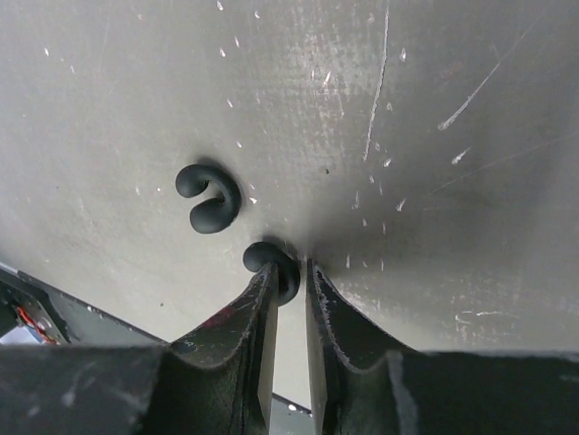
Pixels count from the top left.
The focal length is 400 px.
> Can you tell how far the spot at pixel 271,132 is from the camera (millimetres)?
roughly 125 millimetres
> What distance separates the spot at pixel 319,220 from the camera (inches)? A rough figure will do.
roughly 5 inches
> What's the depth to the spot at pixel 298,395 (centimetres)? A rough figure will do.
roughly 21 centimetres
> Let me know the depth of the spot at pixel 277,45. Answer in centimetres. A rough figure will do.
roughly 11 centimetres
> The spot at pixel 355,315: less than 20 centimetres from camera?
yes
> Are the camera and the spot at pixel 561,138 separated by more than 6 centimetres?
yes
